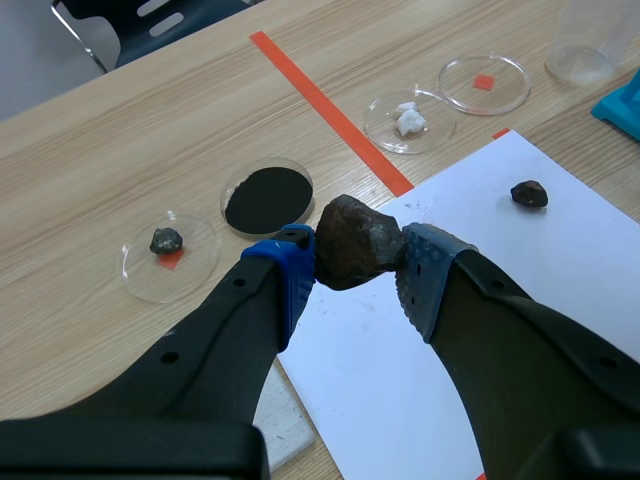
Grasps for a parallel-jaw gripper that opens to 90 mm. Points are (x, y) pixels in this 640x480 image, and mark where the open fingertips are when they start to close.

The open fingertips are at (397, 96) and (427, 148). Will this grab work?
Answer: Yes

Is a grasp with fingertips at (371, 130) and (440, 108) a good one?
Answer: Yes

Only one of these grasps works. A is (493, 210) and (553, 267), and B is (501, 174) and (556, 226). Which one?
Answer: B

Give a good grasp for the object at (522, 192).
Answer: [[515, 182], [543, 216]]

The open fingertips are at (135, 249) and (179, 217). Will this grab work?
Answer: No

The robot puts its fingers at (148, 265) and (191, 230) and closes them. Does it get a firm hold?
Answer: Yes

